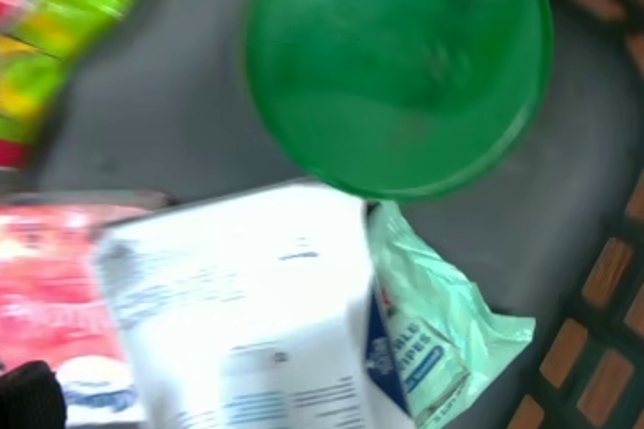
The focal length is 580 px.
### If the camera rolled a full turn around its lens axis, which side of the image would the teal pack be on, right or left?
right

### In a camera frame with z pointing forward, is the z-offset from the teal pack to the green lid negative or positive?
negative

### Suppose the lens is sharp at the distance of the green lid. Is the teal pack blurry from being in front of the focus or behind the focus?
behind the focus

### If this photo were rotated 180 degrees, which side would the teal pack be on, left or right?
left

